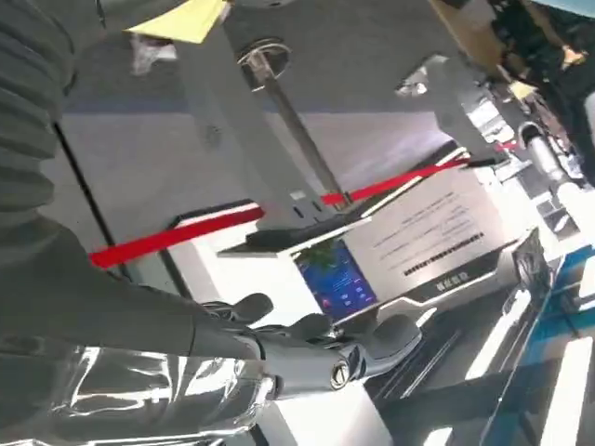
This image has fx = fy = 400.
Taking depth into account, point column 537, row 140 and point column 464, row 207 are six hundred forty-four centimetres apart.
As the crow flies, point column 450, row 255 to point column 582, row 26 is six hundred eighty-seven centimetres.
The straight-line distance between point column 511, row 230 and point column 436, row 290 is one hundred ninety-five centimetres.
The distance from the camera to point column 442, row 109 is three hundred forty-one centimetres.
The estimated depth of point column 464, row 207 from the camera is seven hundred sixty-seven centimetres.
